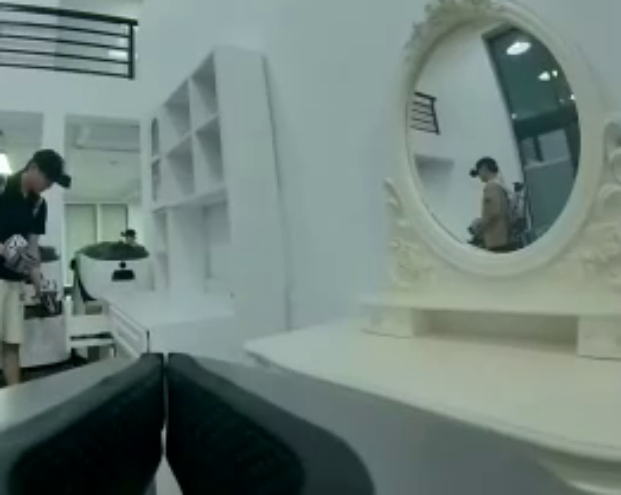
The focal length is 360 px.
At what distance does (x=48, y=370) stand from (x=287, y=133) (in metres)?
2.231

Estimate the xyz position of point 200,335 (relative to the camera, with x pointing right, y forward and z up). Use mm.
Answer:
(-382, 1279, -331)

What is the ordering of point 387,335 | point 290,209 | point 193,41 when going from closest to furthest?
point 387,335 → point 290,209 → point 193,41

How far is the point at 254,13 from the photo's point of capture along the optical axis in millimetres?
1550

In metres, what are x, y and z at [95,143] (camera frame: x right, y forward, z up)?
(-2.539, 3.660, 1.242)

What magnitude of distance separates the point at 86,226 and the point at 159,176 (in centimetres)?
345.6

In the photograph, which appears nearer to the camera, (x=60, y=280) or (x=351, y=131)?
(x=351, y=131)

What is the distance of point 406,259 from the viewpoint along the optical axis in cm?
108.3

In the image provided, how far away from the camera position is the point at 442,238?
1.005 meters

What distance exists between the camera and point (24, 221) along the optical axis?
1599 mm

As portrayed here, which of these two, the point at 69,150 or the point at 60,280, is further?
the point at 69,150

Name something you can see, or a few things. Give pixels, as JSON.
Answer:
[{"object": "table", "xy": [562, 387]}]

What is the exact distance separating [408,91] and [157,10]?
9.284 ft

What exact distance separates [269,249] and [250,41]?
1046 millimetres

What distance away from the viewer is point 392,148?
1093mm

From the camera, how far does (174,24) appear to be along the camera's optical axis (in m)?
2.313

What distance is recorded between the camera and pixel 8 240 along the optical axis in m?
1.538

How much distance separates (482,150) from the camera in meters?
0.944
